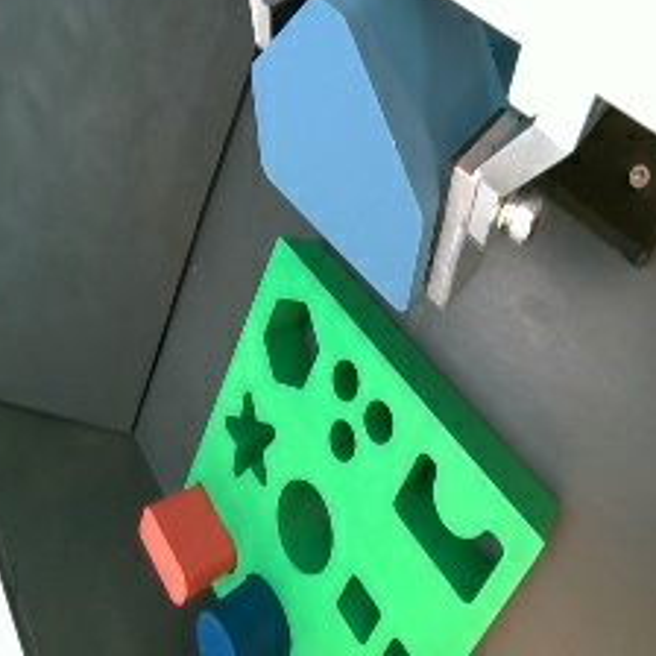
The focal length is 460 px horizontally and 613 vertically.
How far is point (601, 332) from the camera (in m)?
0.270
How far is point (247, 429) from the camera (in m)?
0.398
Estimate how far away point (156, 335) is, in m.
0.505
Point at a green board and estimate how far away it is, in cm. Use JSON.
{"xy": [382, 513], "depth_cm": 29.9}
